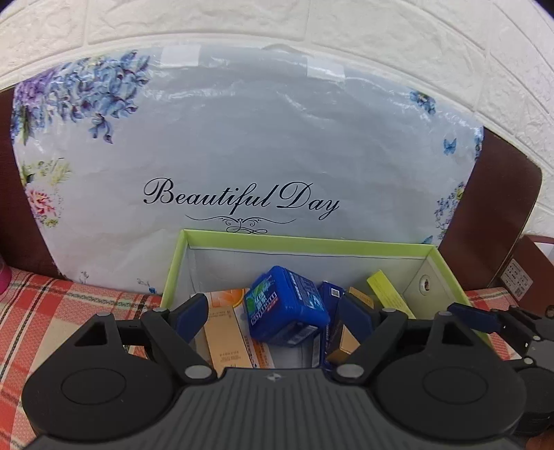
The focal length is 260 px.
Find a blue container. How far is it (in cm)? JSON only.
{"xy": [286, 306], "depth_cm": 20.3}
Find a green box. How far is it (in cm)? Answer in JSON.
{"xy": [301, 239], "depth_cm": 24.0}
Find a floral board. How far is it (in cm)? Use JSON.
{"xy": [242, 145], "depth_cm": 18.7}
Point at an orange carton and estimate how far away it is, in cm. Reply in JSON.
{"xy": [225, 332], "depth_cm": 20.1}
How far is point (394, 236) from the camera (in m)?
0.254
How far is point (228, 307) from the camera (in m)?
0.222
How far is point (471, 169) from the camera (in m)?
0.211
